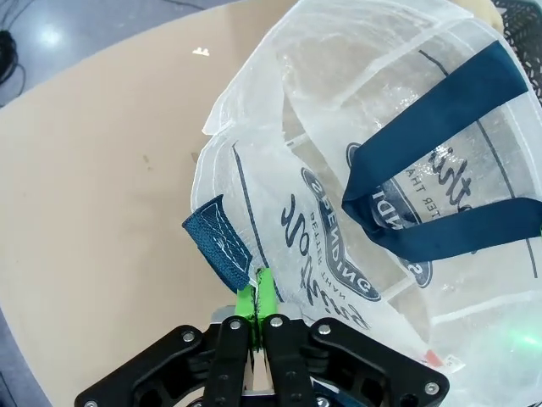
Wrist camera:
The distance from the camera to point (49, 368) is 32.6 cm.
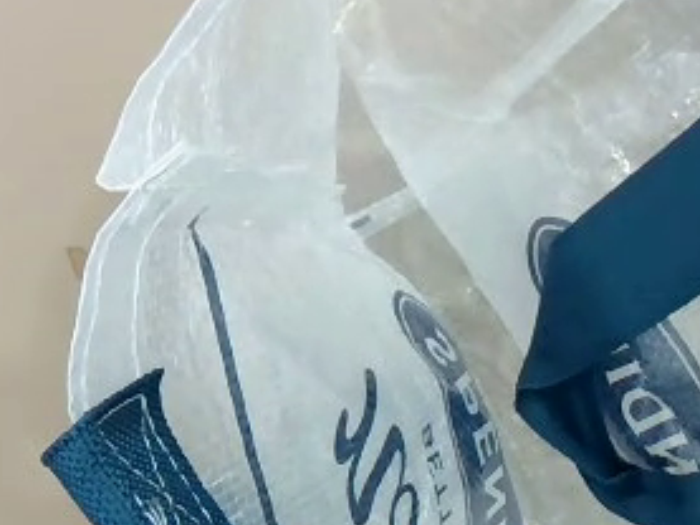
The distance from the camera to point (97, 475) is 12.4 cm.
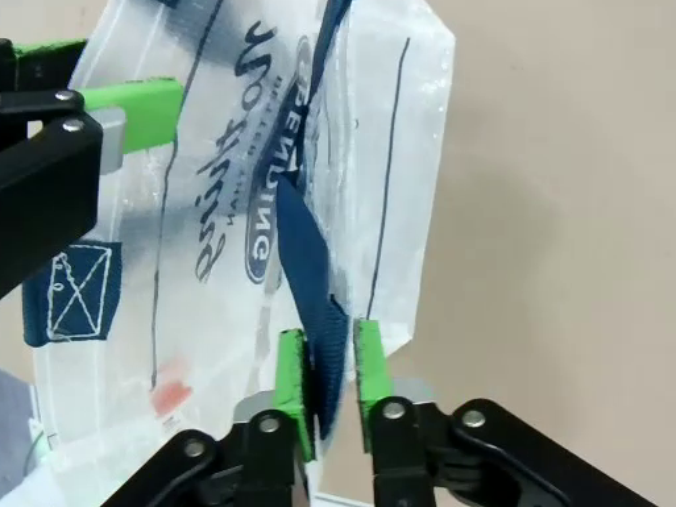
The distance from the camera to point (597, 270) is 33.7 cm.
